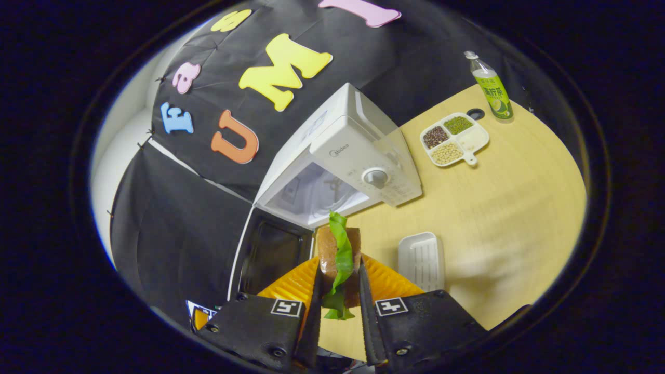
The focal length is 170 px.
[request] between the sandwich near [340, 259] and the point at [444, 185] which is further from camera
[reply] point at [444, 185]
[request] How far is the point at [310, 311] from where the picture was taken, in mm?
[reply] 62
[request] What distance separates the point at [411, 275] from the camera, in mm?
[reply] 239
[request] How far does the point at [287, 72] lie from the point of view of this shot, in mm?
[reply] 461
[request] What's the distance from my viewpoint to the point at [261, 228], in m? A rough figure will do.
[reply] 0.45
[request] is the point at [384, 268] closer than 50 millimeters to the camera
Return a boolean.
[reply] False
